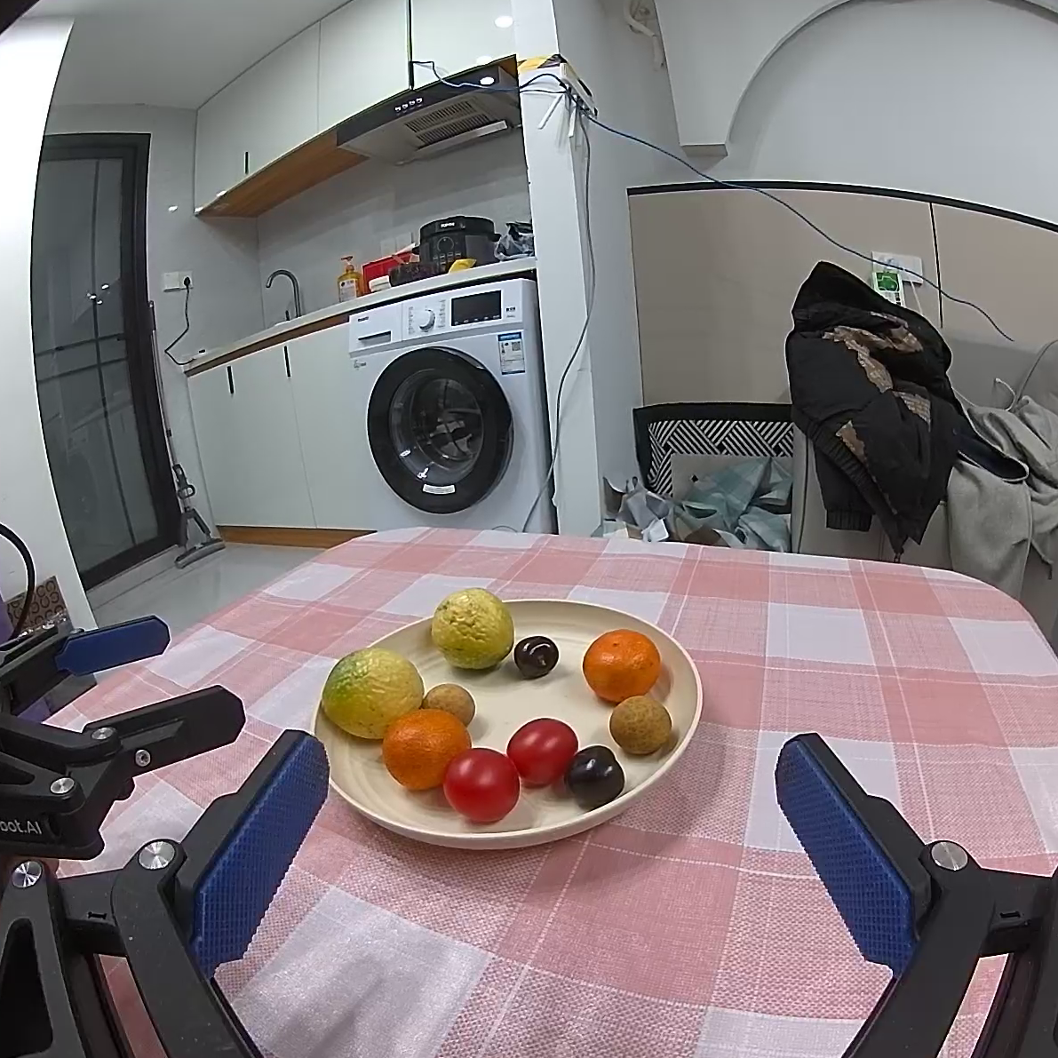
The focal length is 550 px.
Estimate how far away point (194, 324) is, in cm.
187.2
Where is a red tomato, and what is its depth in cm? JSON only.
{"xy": [544, 745], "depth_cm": 22.4}
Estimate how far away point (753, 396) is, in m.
1.624
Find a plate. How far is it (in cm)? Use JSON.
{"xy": [509, 702], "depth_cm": 29.5}
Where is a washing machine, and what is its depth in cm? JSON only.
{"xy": [445, 369], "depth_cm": 134.8}
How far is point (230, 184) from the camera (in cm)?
154.0
